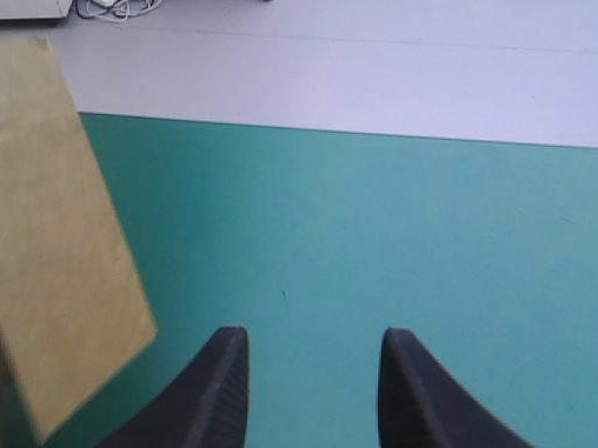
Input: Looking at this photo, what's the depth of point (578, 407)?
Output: Approx. 39.8 cm.
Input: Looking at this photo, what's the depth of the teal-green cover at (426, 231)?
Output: Approx. 50.6 cm.
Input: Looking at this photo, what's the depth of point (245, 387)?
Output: Approx. 11.7 cm.
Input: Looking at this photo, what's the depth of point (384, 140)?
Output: Approx. 58.7 cm.
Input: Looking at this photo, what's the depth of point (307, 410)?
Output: Approx. 40.2 cm.
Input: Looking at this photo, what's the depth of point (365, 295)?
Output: Approx. 46.3 cm.
